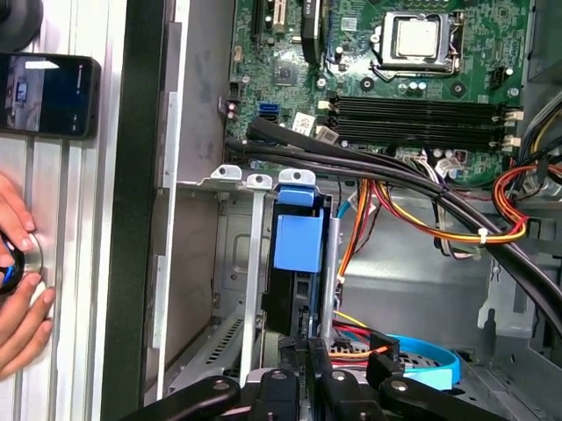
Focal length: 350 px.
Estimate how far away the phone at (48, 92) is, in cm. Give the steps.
Real size ≈ 8.0 cm
Edges: (45, 136), (51, 55)
Apparent size = √((51 − 45)² + (136 − 55)²) = 81 px
Distance from the camera = focal length × real size / apparent size = 350 × 8.0 / 81 = 34.6 cm
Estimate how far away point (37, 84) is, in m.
0.338
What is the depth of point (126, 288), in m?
0.158
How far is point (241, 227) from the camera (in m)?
0.327
